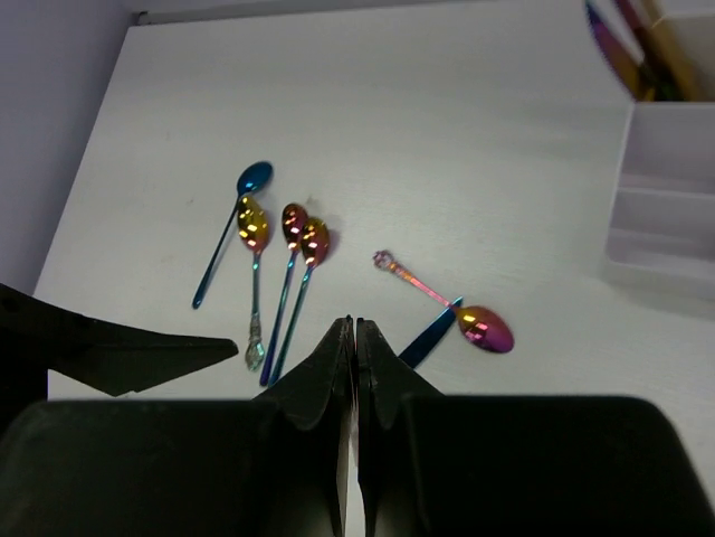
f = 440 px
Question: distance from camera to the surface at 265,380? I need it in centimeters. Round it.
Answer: About 49 cm.

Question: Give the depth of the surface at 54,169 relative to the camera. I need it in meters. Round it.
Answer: About 0.74 m.

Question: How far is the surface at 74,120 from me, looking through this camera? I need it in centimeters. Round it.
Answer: About 75 cm.

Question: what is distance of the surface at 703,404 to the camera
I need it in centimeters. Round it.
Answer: About 32 cm.

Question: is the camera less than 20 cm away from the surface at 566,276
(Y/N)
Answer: N.

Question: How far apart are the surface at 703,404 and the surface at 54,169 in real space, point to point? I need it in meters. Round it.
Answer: About 0.91 m.

